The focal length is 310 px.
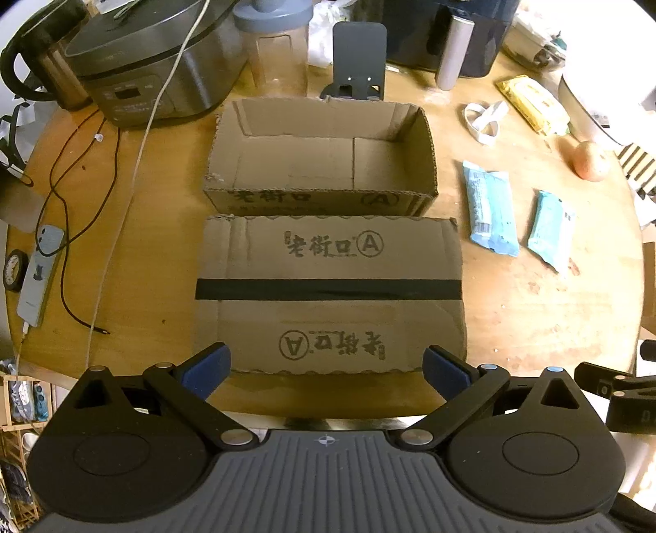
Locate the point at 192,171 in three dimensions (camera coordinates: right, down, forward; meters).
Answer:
(-0.177, -0.136, 0.366)

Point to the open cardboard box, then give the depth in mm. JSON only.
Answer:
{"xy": [323, 151], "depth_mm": 367}

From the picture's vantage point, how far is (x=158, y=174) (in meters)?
0.365

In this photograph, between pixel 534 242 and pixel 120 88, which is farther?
pixel 534 242

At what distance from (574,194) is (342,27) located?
446 mm

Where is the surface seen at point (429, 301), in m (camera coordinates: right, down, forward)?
(0.085, 0.023, 0.237)

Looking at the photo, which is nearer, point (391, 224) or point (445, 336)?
point (445, 336)

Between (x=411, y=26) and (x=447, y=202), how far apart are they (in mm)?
303

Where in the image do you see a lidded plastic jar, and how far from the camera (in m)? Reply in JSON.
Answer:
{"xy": [274, 44], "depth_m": 0.268}

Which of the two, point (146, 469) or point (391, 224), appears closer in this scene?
point (146, 469)

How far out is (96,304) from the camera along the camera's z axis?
316 mm

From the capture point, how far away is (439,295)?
23.8 centimetres

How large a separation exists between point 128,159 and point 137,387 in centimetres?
43.4

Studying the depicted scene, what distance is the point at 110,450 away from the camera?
45 millimetres

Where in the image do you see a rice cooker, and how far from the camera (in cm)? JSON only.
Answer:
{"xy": [151, 61], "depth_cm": 24.0}

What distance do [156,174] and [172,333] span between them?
223mm

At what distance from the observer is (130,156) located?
1.226 ft

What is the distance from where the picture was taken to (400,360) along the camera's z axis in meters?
0.226

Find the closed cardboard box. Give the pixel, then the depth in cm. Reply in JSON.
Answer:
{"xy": [330, 295], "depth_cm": 23.8}

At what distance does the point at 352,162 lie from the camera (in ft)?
1.191

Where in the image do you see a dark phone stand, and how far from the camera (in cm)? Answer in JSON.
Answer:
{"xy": [358, 61], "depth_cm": 30.9}

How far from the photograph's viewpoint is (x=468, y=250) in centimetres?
34.3
